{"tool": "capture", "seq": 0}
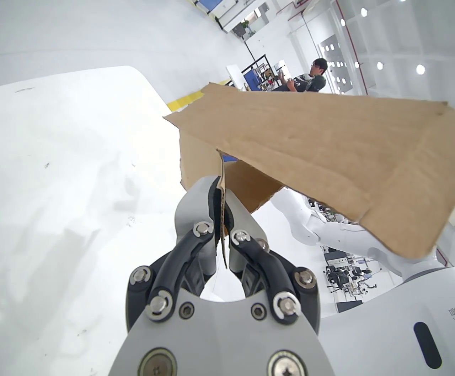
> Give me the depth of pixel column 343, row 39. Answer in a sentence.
In this image, the depth of pixel column 343, row 39 is roughly 17.9 feet.
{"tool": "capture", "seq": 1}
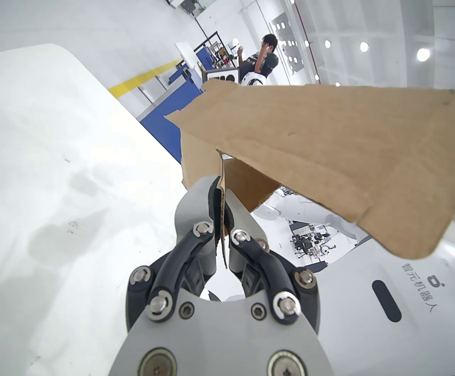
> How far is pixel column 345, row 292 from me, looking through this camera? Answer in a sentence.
The distance from the camera to pixel column 345, row 292 comes out to 1.1 feet.
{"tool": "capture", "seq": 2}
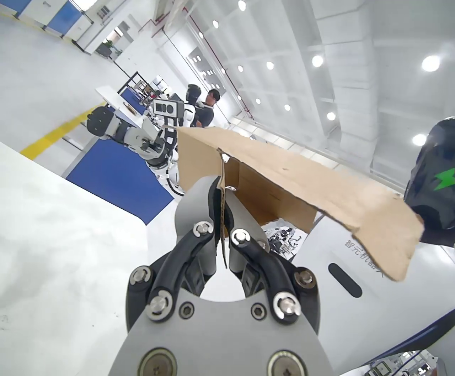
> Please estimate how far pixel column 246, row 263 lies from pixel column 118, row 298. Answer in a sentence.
Pixel column 246, row 263 and pixel column 118, row 298 are 1.5 feet apart.
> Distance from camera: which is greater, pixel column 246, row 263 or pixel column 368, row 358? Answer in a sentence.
Comparing pixel column 246, row 263 with pixel column 368, row 358, the object at greater depth is pixel column 368, row 358.
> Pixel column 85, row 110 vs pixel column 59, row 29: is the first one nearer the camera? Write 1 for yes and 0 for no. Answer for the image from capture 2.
1
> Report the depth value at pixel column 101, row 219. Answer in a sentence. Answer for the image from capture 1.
The camera is separated from pixel column 101, row 219 by 1.1 feet.
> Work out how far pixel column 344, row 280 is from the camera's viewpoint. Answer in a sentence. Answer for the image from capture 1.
The estimated depth of pixel column 344, row 280 from the camera is 1.1 feet.
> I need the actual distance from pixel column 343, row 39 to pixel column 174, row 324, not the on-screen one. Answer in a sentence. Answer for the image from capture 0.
The distance of pixel column 343, row 39 from pixel column 174, row 324 is about 28.8 feet.
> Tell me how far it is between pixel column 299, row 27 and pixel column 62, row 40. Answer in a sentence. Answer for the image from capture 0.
As the crow flies, pixel column 299, row 27 to pixel column 62, row 40 is 25.7 feet.
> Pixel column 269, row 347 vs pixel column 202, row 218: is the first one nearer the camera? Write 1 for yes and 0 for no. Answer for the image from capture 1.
1
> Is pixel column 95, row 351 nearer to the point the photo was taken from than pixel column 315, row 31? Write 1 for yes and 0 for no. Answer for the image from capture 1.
1
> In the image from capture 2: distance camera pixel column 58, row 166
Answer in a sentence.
The depth at pixel column 58, row 166 is 4.6 feet.
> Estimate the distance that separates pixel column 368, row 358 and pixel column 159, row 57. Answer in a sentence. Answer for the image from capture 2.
As the crow flies, pixel column 368, row 358 to pixel column 159, row 57 is 27.3 feet.
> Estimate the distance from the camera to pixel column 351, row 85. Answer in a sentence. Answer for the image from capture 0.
The estimated depth of pixel column 351, row 85 from the camera is 19.4 feet.
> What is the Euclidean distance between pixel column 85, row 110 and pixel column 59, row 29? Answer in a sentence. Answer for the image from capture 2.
A straight line from pixel column 85, row 110 to pixel column 59, row 29 would be 11.5 feet long.
